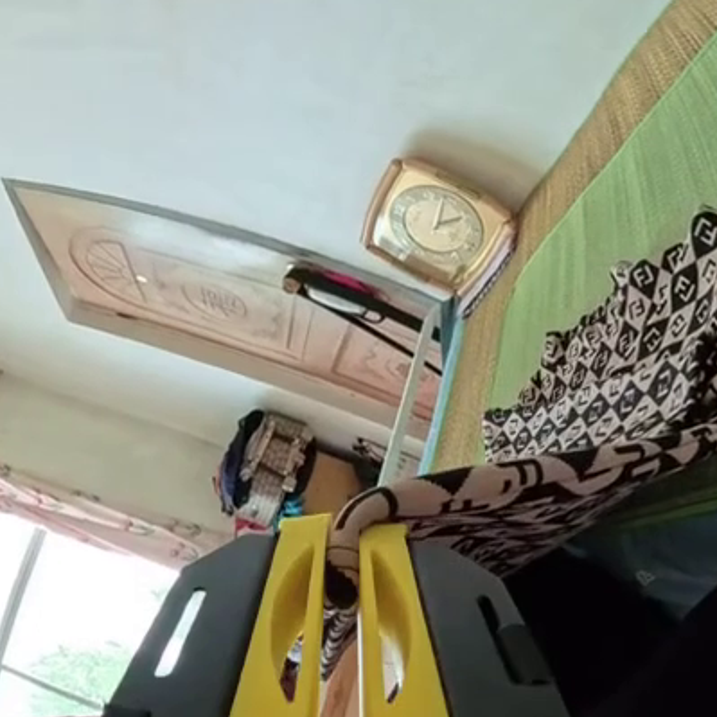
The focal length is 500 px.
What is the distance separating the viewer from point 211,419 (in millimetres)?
3227

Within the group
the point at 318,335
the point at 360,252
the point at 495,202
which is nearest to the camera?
the point at 495,202

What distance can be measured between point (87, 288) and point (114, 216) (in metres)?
0.71

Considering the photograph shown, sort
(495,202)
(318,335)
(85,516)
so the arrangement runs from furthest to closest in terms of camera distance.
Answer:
(85,516), (318,335), (495,202)

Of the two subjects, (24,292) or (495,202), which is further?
(24,292)

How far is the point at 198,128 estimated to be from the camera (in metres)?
1.49

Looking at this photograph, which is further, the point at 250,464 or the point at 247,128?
the point at 250,464

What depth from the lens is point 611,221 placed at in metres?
0.89

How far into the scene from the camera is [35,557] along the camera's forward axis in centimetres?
300.5

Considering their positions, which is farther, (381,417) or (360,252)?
(381,417)

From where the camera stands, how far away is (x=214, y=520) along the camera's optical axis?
3.23 meters

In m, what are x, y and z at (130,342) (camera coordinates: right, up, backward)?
(-1.240, 0.143, -2.643)

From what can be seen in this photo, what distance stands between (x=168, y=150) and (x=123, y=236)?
1.866ft

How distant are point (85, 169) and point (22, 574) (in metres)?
2.92

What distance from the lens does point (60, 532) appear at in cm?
288.6

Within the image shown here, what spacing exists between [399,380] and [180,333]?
1193mm

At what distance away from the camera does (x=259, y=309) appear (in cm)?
228.5

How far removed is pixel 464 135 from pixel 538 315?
1.885ft

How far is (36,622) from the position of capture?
2.80m

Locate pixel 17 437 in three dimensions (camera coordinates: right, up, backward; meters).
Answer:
(-2.471, -0.408, -3.136)

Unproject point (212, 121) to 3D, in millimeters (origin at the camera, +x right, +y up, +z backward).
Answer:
(-417, 740, -1458)

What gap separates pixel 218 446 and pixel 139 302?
1.37m

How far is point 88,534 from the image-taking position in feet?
9.57
